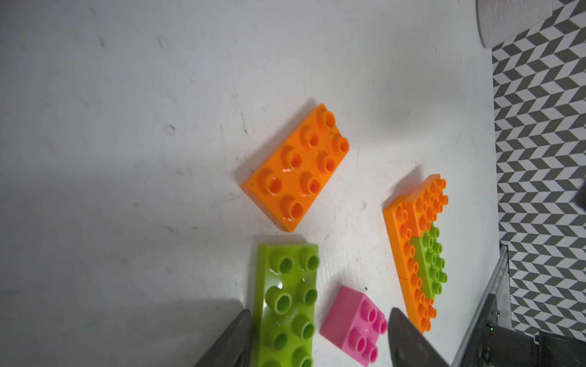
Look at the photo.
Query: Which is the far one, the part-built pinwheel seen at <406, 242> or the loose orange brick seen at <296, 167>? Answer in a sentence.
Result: I think the part-built pinwheel.
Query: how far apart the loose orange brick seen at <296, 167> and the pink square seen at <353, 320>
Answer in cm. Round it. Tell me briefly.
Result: Estimated: 9 cm.
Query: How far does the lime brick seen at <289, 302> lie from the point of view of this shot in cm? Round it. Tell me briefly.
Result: 9 cm or so.
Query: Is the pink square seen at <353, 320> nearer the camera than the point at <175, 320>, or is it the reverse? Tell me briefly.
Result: The point at <175, 320>.
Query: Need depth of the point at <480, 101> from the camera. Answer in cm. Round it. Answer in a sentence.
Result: It's 39 cm away.
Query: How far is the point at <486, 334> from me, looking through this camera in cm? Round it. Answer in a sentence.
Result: I'd estimate 34 cm.
